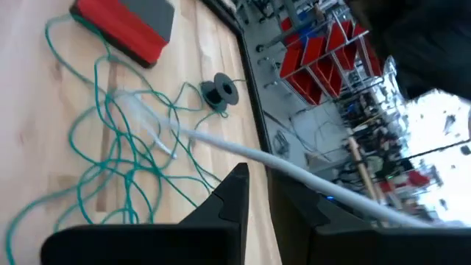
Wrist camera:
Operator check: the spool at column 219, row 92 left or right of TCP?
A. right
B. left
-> B
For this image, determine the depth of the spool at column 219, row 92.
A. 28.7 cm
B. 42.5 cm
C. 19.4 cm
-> B
